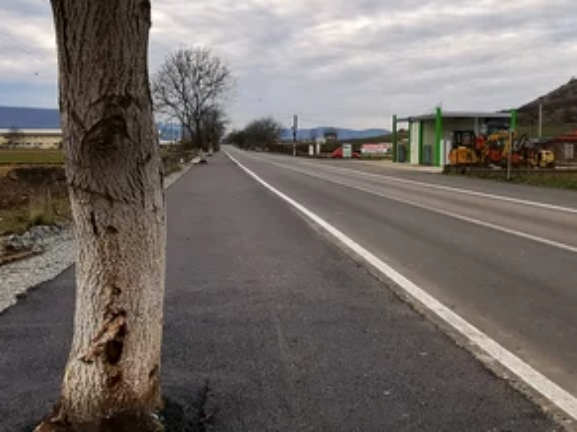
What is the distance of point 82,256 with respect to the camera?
3257mm

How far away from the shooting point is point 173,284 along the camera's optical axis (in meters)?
7.33

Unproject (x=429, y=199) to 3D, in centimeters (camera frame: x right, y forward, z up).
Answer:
(451, 1929, 54)

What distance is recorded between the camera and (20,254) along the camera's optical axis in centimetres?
988

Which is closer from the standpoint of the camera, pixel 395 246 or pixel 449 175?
pixel 395 246

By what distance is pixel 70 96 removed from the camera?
121 inches

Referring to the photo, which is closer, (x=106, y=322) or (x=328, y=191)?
(x=106, y=322)

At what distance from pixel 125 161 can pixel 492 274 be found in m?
5.76

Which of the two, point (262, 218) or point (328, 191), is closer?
point (262, 218)

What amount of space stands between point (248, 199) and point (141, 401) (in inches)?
638

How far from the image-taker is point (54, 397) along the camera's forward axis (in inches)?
156

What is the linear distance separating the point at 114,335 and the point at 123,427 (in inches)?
17.9

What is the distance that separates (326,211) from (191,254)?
6929mm

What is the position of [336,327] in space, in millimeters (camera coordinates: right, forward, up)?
(441, 5464, -964)

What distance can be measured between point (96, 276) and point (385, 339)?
2.62 meters

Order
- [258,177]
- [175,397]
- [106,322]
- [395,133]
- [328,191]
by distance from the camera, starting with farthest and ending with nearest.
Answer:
1. [395,133]
2. [258,177]
3. [328,191]
4. [175,397]
5. [106,322]

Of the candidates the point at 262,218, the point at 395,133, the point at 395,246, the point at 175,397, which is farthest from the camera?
the point at 395,133

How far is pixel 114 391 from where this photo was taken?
129 inches

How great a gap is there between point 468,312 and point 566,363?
1.54m

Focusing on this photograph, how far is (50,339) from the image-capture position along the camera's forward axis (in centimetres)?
530

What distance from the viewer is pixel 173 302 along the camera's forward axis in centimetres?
647

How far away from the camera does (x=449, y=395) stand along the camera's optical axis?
3875mm

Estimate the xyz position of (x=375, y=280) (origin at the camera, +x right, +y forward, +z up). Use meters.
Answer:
(1.08, 7.49, -0.77)
